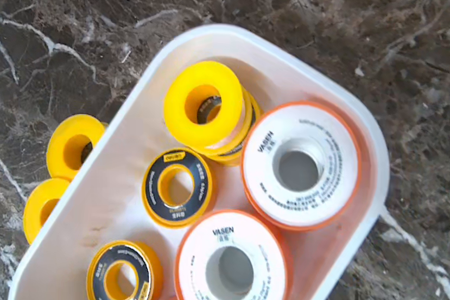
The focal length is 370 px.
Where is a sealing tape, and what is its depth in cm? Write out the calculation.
Pixel: (300, 156)
Endpoints: (241, 165), (360, 165)
Apparent span = 360 - 241 = 119 px
Actual span ~ 7.0 cm
Distance from the camera = focal length * actual span / apparent span = 370 * 7.0 / 119 = 21.8 cm
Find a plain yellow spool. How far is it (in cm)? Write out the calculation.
Pixel: (47, 195)
Endpoints: (24, 230), (57, 178)
Apparent span = sqrt((57 - 24)**2 + (230 - 178)**2) = 62 px
Actual span ~ 4.8 cm
Distance from the camera = focal length * actual span / apparent span = 370 * 4.8 / 62 = 28.6 cm
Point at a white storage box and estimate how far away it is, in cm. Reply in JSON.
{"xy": [97, 215], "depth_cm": 27.4}
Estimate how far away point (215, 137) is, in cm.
24.1
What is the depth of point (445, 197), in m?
0.24
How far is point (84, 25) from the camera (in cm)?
34.3
